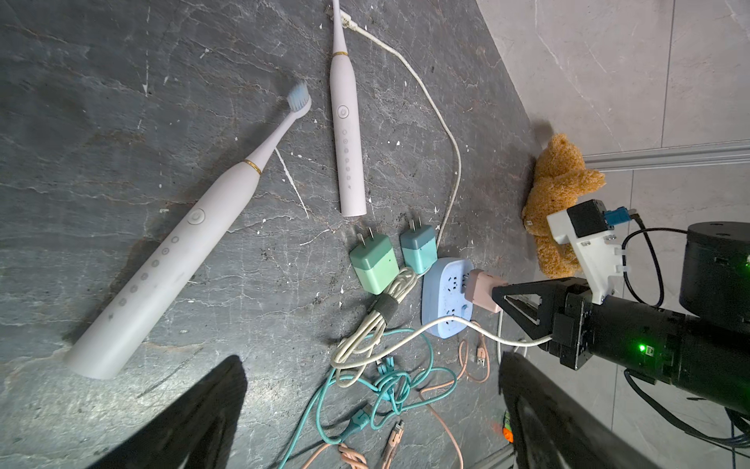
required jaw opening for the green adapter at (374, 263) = 45 mm
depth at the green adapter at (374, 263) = 258 mm
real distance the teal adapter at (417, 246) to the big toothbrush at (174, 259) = 227 mm
